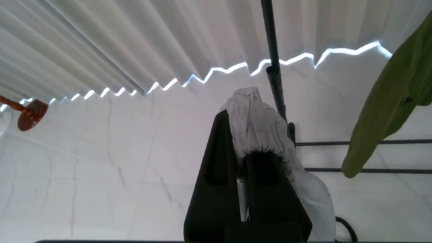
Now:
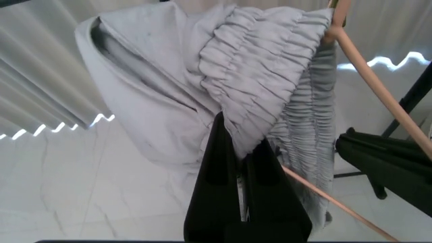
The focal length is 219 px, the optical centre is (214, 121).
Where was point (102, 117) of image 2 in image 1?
[158, 85]
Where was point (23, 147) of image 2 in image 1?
[92, 107]
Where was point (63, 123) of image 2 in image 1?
[123, 88]
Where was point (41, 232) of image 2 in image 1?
[108, 184]
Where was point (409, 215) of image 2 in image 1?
out of view
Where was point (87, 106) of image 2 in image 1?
[145, 74]
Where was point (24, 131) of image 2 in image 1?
[93, 92]
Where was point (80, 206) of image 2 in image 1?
[139, 166]
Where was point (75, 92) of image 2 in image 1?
[136, 58]
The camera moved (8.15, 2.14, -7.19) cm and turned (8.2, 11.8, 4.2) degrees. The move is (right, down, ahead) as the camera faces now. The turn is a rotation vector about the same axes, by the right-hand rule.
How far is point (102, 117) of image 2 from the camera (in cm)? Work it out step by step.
Same point in image 1: (158, 85)
Lens distortion: small
With the camera's turn undone = (158, 85) rotated by (-8.2, -11.8, -4.2) degrees = (106, 121)
Disparity in x = 106 − 102 = 4 px, too small to triangulate
Estimated depth ≈ 179.5 cm
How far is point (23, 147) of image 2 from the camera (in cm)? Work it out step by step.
Same point in image 1: (92, 107)
Lens distortion: small
With the camera's turn undone = (92, 107) rotated by (-8.2, -11.8, -4.2) degrees = (24, 151)
Disparity in y = 151 − 147 = 4 px, too small to triangulate
Estimated depth ≈ 182.3 cm
